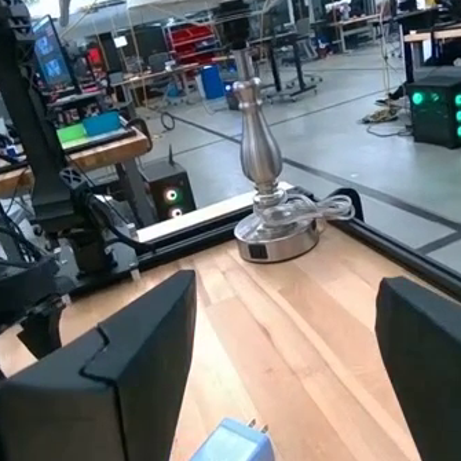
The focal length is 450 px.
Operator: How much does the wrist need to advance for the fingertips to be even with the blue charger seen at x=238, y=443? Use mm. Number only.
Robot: 156
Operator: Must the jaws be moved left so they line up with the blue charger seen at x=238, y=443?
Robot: Yes.
